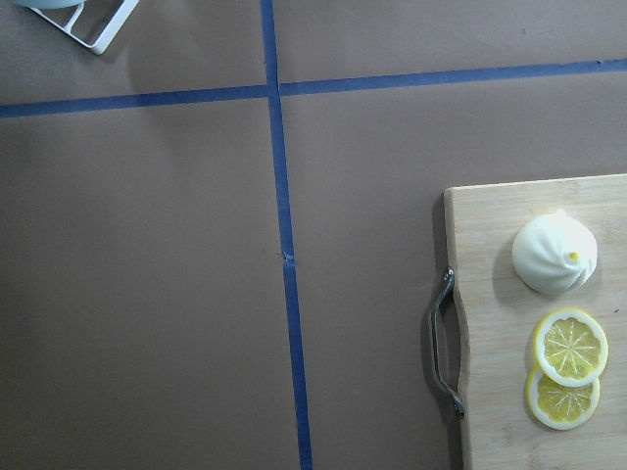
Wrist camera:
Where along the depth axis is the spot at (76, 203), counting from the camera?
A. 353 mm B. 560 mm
A
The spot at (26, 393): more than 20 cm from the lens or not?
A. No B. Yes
B
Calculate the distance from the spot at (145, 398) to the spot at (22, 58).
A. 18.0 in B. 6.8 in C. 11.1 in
C
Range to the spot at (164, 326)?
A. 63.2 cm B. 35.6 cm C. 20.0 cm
B
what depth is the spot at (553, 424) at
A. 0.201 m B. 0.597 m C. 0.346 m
C
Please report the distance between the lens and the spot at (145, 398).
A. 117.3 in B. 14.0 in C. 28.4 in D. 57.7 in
B
